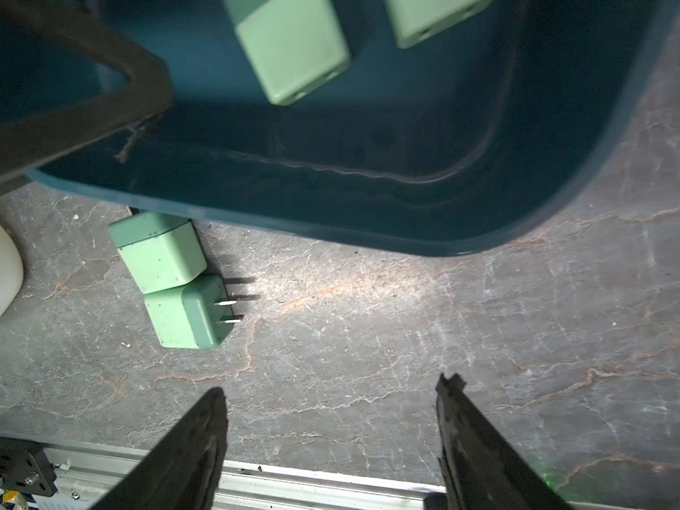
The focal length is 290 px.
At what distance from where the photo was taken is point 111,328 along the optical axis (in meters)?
0.235

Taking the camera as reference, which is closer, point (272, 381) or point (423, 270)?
point (423, 270)

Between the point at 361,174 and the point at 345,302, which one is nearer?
the point at 361,174

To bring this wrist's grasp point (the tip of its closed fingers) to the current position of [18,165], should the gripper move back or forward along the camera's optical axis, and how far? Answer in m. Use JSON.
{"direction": "back", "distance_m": 0.019}

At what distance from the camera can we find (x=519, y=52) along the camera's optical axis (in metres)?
0.132

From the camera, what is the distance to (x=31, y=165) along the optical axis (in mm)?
79

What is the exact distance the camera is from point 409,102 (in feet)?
0.477

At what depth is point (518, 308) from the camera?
0.176m

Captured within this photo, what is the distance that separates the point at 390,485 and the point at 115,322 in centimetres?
26.3

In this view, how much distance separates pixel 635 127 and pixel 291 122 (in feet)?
0.549

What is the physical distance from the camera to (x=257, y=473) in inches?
10.48

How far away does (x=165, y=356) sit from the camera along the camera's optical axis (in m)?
0.235

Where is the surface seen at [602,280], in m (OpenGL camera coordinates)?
(0.145, -0.013, -0.164)

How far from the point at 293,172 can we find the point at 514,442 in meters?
0.229

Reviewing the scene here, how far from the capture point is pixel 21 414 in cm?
29.7

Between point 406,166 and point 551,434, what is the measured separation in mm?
197

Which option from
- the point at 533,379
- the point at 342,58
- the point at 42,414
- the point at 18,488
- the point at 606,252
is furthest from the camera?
the point at 18,488

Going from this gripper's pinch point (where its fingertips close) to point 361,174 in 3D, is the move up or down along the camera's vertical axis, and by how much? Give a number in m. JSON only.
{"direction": "up", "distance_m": 0.091}

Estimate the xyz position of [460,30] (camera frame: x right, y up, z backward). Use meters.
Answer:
(0.055, 0.097, -0.133)

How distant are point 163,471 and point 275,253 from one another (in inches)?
5.10

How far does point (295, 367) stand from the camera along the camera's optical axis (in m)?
0.217

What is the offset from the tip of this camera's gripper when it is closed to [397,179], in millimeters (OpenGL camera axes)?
(34, 88, -61)

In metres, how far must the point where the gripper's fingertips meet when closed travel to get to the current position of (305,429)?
0.166

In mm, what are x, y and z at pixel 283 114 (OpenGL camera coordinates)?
(-32, 72, -155)

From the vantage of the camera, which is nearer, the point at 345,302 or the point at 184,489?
the point at 184,489

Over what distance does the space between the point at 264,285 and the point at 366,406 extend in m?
0.114

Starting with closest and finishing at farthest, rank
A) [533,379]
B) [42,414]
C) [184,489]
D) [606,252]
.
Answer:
[184,489]
[606,252]
[533,379]
[42,414]
